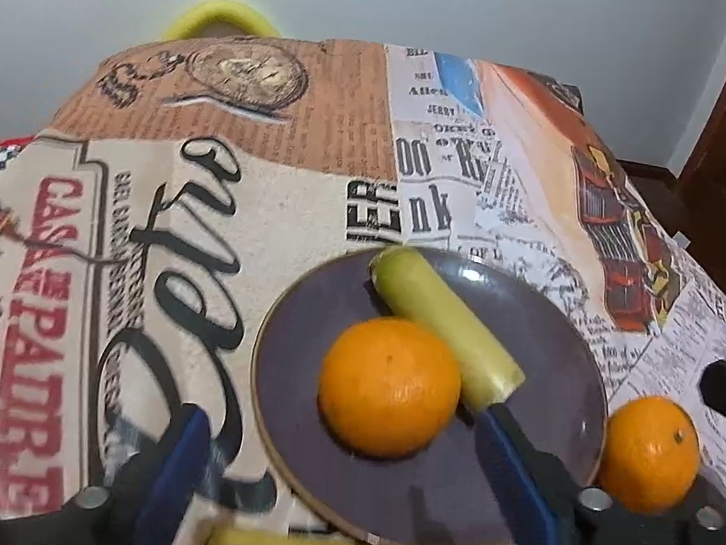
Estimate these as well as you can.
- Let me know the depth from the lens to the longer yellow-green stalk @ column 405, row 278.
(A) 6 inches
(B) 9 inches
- (B)
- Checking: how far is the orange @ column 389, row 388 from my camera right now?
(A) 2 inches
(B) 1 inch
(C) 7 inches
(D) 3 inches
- (C)
